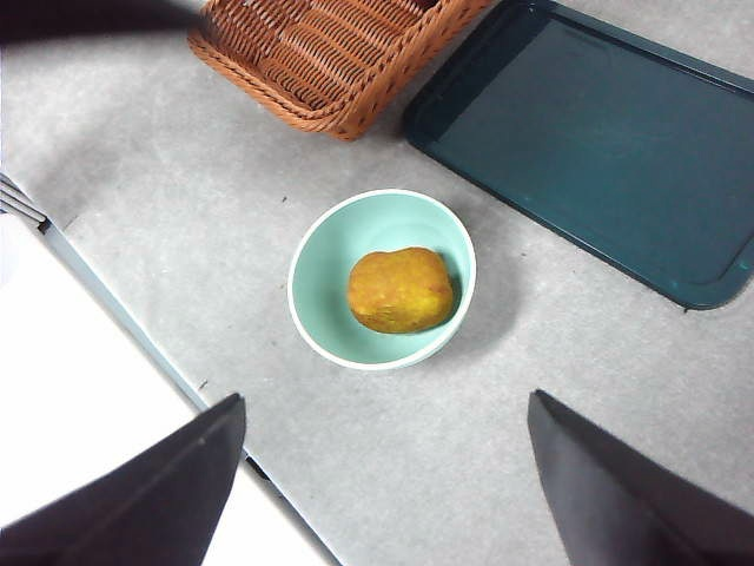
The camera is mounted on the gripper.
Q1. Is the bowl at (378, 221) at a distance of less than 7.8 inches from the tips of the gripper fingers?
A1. no

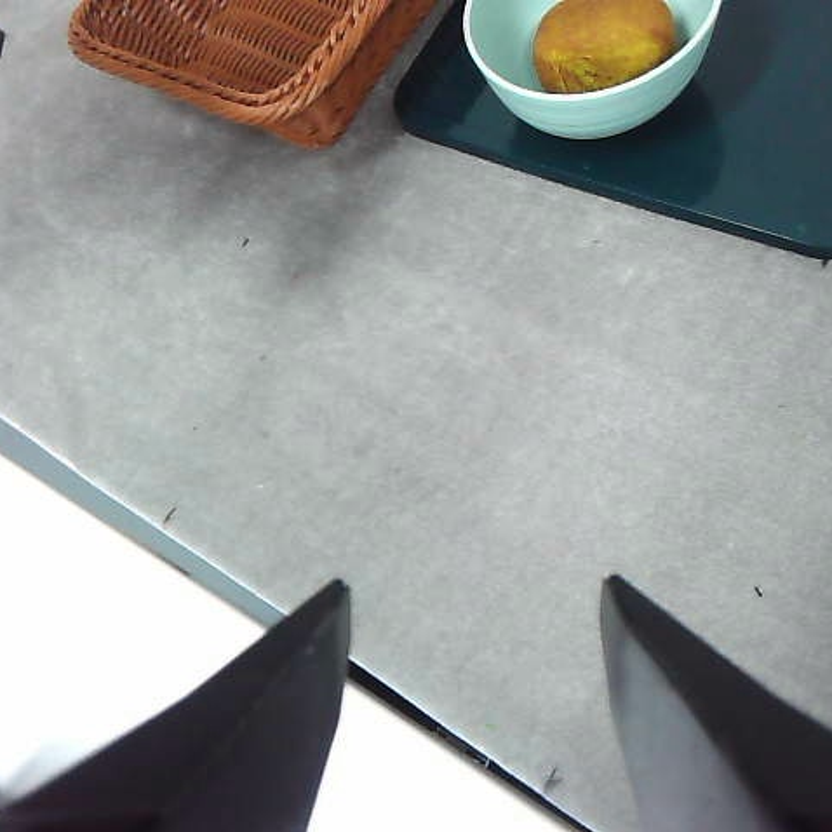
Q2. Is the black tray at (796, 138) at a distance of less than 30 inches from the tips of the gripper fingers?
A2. yes

